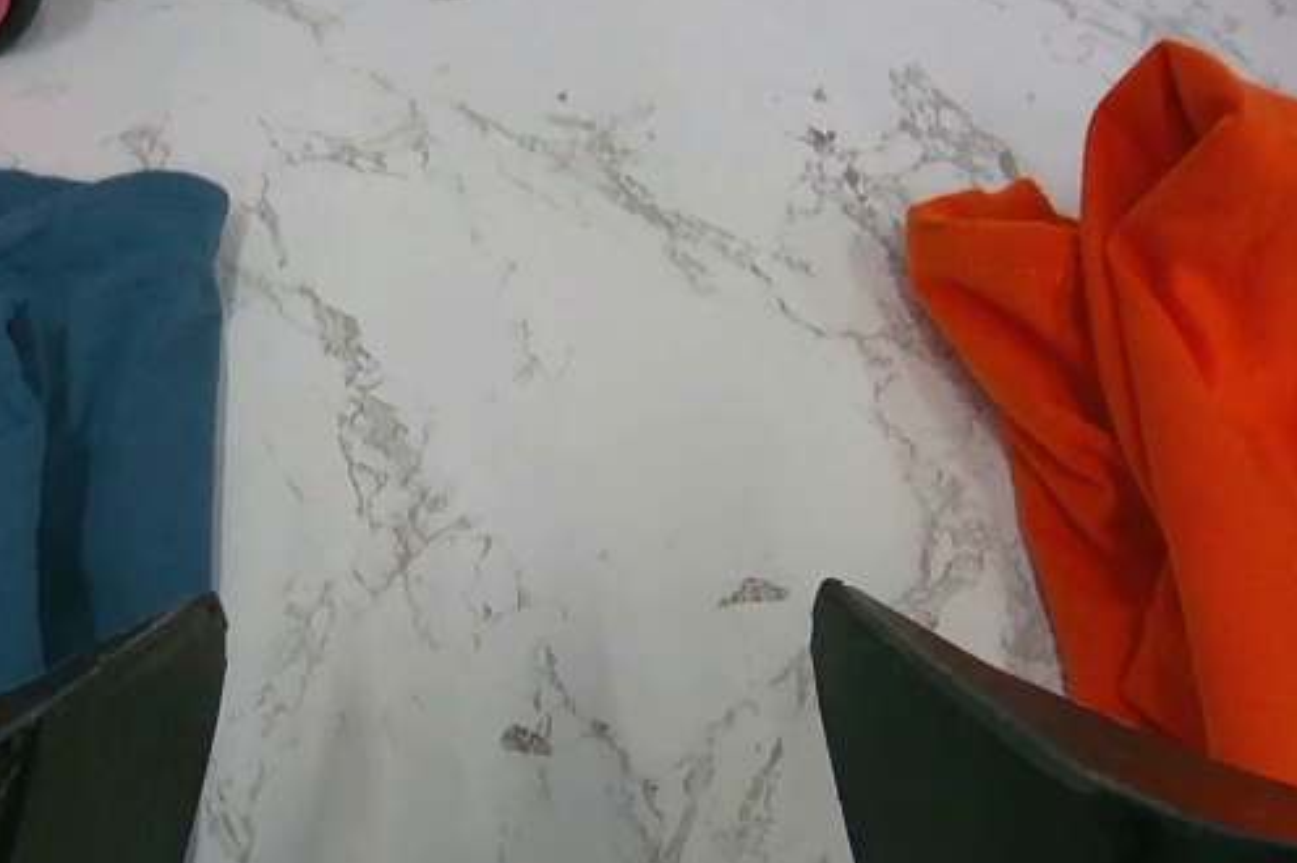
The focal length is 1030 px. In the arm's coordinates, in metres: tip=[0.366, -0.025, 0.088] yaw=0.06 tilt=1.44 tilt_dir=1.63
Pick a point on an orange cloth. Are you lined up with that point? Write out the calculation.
Orange cloth: at (1159, 341)
Spot straight below the gripper: (521, 774)
Offset right in the image ≈ 0.135 m
Offset up in the image ≈ 0.075 m
Image right, in the arm's axes = (cos(yaw), sin(yaw)) = (cos(0.06), sin(0.06)) = (0.998, 0.060)
Image up, in the arm's axes = (-sin(yaw), cos(yaw)) = (-0.060, 0.998)
Move = offset right * image right + offset up * image up = 0.135 * (0.998, 0.060) + 0.075 * (-0.060, 0.998) = (0.130, 0.083) m
New position = tip + move = (0.366, -0.025) + (0.130, 0.083) = (0.496, 0.058) m
Distance to move = sqrt(0.130^2 + 0.083^2) = 0.154 m
Lined up (within 0.02 m)? 0.154 >= 0.02, so no
